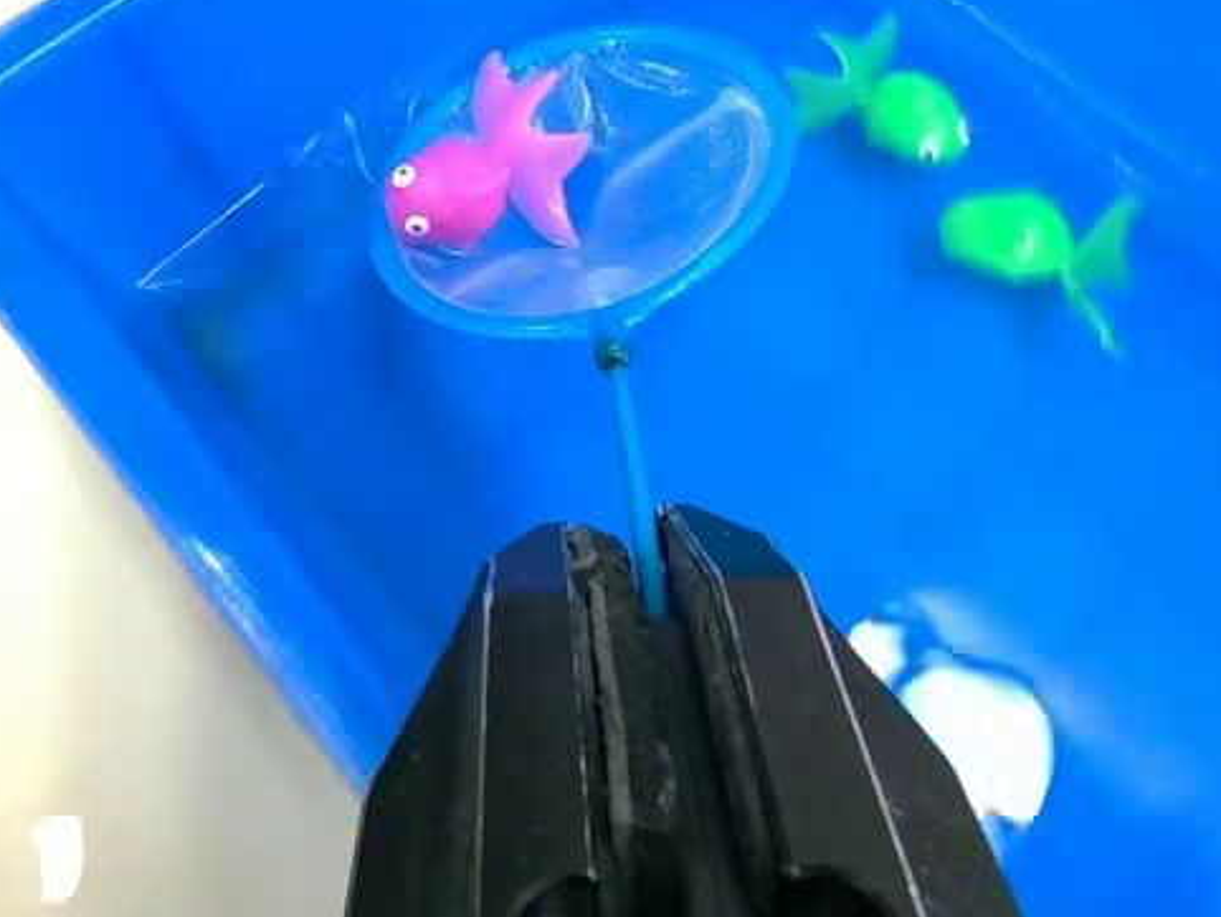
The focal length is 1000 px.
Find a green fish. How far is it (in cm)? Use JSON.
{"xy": [1012, 236], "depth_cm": 20.1}
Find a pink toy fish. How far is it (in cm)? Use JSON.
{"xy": [449, 196], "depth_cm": 17.2}
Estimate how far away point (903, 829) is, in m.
0.057
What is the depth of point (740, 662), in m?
0.065
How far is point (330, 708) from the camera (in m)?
0.114
